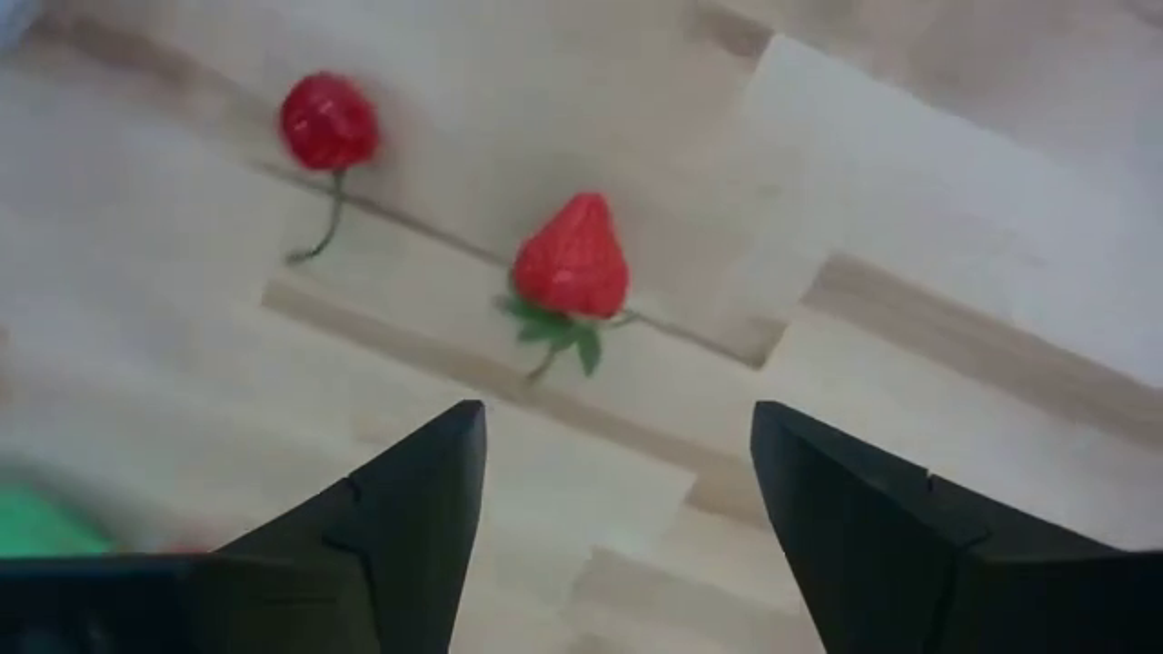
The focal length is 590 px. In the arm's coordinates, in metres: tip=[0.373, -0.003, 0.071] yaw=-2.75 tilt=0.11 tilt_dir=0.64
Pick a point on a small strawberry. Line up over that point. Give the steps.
Small strawberry: pixel (573, 258)
Where the gripper would land: (641, 294)
Error right in the picture ≈ -0.018 m
Error up in the picture ≈ 0.017 m
Picture right, in the arm's axes = (cos(yaw), sin(yaw)) = (cos(-2.75), sin(-2.75)) = (-0.924, -0.382)
Picture up, in the arm's axes = (-sin(yaw), cos(yaw)) = (0.382, -0.924)
Move = error right · picture right + error up · picture up = -0.018 · (-0.924, -0.382) + 0.017 · (0.382, -0.924) = (0.023, -0.009) m
Target = tip + move = (0.373, -0.003) + (0.023, -0.009) = (0.396, -0.012) m
Length of the move = √(0.023² + (-0.009)²) = 0.025 m
Lined up already (within 0.02 m)? 0.025 ≥ 0.02, so no
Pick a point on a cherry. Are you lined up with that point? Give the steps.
Cherry: pixel (328, 124)
Where the gripper would land: (641, 294)
Error right in the picture ≈ -0.080 m
Error up in the picture ≈ 0.049 m
Picture right, in the arm's axes = (cos(yaw), sin(yaw)) = (cos(-2.75), sin(-2.75)) = (-0.924, -0.382)
Picture up, in the arm's axes = (-sin(yaw), cos(yaw)) = (0.382, -0.924)
Move = error right · picture right + error up · picture up = -0.080 · (-0.924, -0.382) + 0.049 · (0.382, -0.924) = (0.093, -0.015) m
Target = tip + move = (0.373, -0.003) + (0.093, -0.015) = (0.466, -0.018) m
Length of the move = √(0.093² + (-0.015)²) = 0.094 m
Lined up (within 0.02 m)? 0.094 ≥ 0.02, so no
